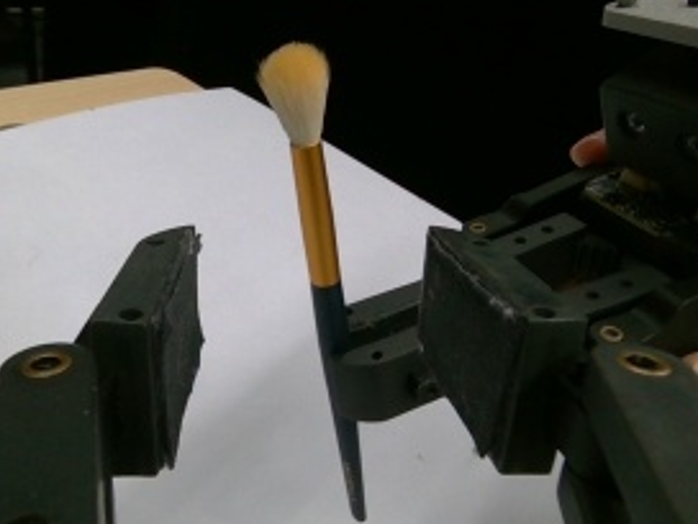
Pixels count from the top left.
Depth check: is pixel column 655, row 73 in front of pixel column 655, row 404 from the camera's point of view? Yes or no?
No
Does the brush appear deeper in the image than pixel column 560, row 360? Yes or no?
Yes
Which sits in front relative to the camera, pixel column 619, row 417 or pixel column 355, row 286? Tell me briefly.
Pixel column 619, row 417.
